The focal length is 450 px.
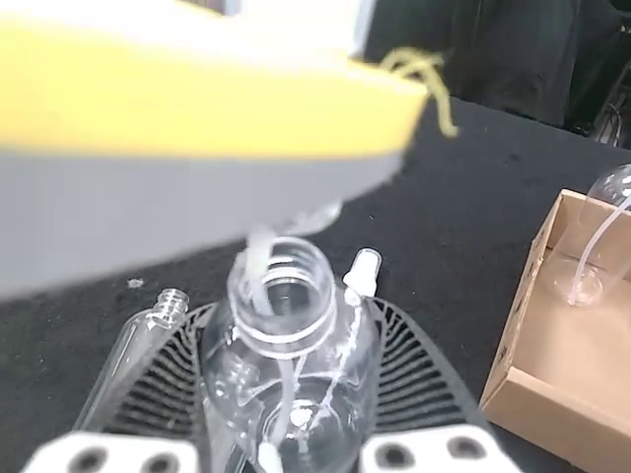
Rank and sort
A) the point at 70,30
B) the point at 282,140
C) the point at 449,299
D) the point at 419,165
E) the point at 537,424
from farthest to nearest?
the point at 419,165, the point at 449,299, the point at 537,424, the point at 282,140, the point at 70,30

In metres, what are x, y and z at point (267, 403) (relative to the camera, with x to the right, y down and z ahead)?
(-0.010, 0.040, 0.105)

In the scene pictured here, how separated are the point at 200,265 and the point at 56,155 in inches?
9.51

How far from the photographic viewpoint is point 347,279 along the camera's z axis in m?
0.286

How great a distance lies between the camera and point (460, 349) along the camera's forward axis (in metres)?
0.267

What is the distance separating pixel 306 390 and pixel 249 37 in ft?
0.249

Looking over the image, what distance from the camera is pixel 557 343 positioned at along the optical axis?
27.1 cm

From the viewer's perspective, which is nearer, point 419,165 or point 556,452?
point 556,452

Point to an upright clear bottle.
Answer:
[291, 379]

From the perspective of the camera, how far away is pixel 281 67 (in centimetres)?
7.4

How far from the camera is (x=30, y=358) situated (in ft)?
0.887

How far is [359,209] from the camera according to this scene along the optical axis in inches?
13.25

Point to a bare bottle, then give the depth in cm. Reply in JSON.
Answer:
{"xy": [138, 345], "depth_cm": 23.9}

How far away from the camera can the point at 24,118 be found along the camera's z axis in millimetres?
65

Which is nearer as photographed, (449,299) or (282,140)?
(282,140)

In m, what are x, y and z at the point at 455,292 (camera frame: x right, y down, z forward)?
(0.094, 0.039, 0.292)

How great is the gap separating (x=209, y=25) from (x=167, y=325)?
0.684 feet

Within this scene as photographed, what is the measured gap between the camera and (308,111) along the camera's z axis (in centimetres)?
8.3

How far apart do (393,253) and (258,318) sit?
0.221 metres
